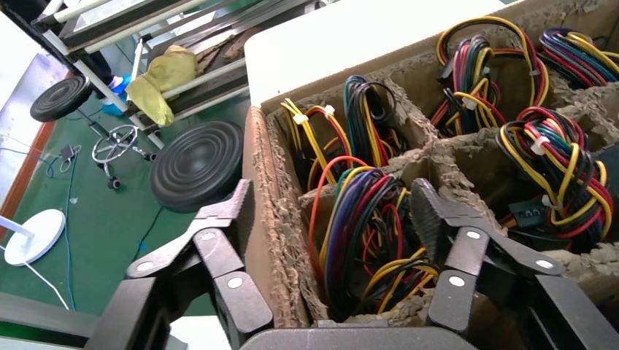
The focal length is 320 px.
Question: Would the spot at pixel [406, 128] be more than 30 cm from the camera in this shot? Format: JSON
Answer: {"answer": false}

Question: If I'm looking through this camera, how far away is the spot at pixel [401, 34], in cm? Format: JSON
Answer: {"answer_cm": 70.5}

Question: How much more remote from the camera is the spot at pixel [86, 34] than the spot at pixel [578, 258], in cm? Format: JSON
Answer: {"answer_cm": 94.8}

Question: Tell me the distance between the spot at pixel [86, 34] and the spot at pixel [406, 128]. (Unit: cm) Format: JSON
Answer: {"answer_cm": 129.9}

